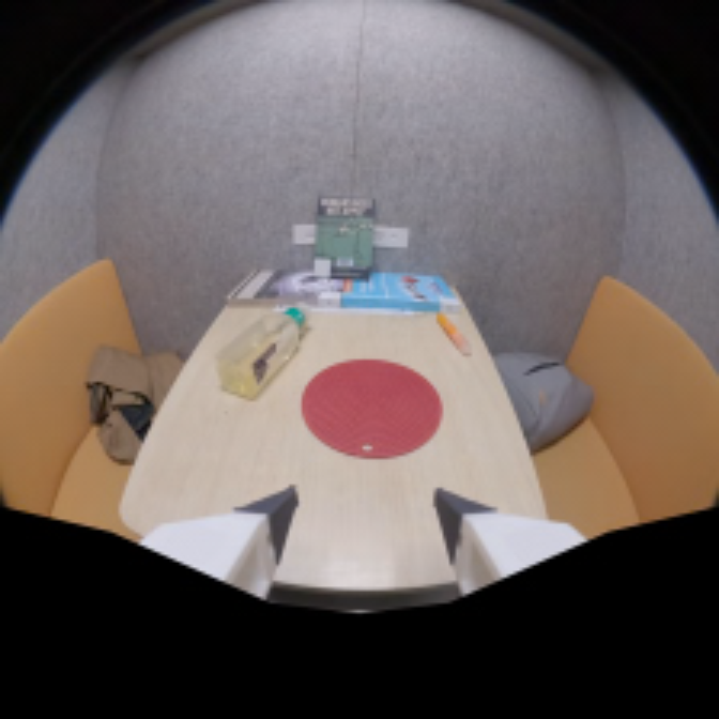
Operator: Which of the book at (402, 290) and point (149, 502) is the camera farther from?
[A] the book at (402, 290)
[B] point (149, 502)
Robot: A
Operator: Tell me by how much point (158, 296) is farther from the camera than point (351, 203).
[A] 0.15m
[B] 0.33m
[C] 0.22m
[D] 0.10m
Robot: A
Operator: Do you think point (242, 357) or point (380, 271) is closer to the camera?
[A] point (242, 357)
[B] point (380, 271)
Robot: A
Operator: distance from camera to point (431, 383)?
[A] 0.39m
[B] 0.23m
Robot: A
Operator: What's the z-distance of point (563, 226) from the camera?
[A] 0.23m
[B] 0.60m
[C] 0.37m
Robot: B
